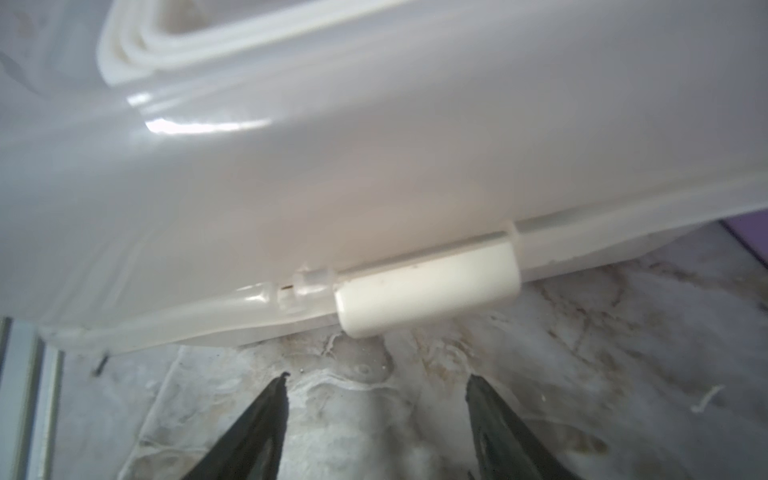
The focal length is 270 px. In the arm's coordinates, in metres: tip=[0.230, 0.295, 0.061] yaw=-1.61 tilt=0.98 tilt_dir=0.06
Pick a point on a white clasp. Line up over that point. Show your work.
White clasp: pixel (429, 291)
Where the gripper would land: (393, 394)
Gap right in the picture ≈ 0.018 m
Gap up in the picture ≈ 0.021 m
Picture right, in the arm's axes = (cos(yaw), sin(yaw)) = (cos(-1.61), sin(-1.61)) = (-0.039, -0.999)
Picture up, in the arm's axes = (-sin(yaw), cos(yaw)) = (0.999, -0.039)
Move = gap right · picture right + gap up · picture up = 0.018 · (-0.039, -0.999) + 0.021 · (0.999, -0.039) = (0.020, -0.019) m
New position = tip + move = (0.230, 0.295) + (0.020, -0.019) = (0.250, 0.276) m
Length of the move = √(0.020² + (-0.019)²) = 0.028 m
Already lined up (within 0.02 m)? 0.028 ≥ 0.02, so no
